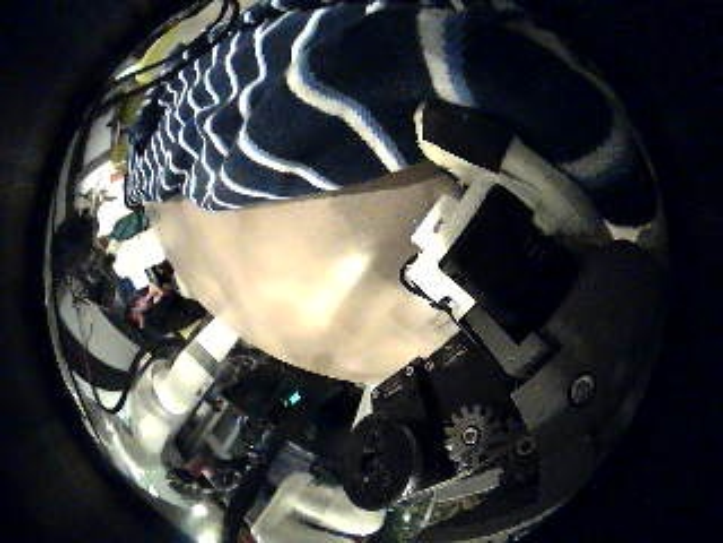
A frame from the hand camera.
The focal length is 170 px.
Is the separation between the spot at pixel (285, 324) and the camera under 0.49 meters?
yes
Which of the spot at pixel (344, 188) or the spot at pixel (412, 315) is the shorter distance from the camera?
the spot at pixel (344, 188)
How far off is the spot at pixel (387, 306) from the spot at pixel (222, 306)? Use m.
0.297 meters
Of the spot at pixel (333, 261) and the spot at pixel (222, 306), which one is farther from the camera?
the spot at pixel (222, 306)
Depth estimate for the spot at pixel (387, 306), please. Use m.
0.129 meters
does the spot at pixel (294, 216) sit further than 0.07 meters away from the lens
yes
